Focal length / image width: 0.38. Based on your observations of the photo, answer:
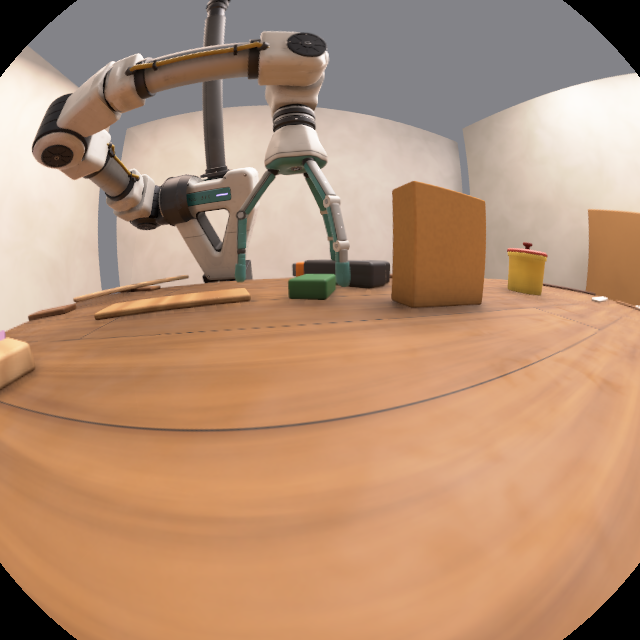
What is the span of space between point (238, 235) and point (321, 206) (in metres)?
0.141

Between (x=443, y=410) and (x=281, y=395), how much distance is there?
0.217ft

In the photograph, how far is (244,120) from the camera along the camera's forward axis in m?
1.749

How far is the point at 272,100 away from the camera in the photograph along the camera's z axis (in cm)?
23.1

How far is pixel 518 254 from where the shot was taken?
0.393 meters

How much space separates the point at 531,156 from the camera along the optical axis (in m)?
1.183

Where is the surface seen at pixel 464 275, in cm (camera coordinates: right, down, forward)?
(17.5, -5.4, 25.4)

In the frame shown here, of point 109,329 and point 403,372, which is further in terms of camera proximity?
point 109,329

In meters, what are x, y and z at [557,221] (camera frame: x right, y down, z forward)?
(1.908, -0.791, 1.152)

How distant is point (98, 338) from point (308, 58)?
360 mm

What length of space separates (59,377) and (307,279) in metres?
0.270

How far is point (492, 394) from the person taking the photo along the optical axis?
0.086m

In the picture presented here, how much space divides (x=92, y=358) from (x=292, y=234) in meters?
2.230

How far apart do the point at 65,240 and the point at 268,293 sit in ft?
6.682

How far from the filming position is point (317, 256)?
228.8 cm

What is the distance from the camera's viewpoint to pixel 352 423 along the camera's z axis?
7.9 centimetres

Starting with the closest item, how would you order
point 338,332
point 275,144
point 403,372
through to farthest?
point 403,372 < point 338,332 < point 275,144

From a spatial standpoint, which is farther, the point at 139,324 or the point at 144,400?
the point at 139,324

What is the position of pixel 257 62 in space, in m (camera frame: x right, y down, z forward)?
(-0.070, -0.287, 0.153)

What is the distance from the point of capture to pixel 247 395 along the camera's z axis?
0.096 meters

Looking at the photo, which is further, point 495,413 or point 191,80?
point 191,80

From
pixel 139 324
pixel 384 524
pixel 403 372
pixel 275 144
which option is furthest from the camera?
pixel 275 144

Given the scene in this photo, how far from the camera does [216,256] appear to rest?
1.910 ft
